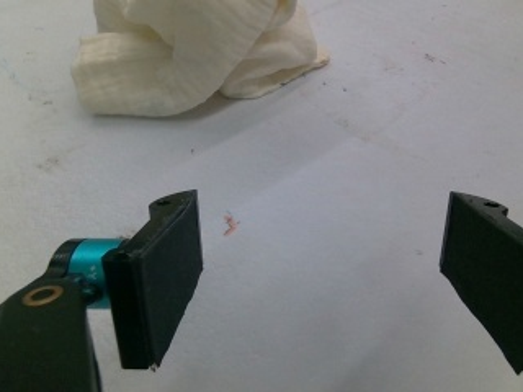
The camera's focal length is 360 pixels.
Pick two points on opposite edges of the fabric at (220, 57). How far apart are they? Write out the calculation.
Actual size ≈ 15.6 cm
Endpoints: (77, 57), (327, 57)
Apparent size = 327 − 77 = 250 px
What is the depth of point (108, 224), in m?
0.162
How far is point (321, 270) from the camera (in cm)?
14.9
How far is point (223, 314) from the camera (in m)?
0.137
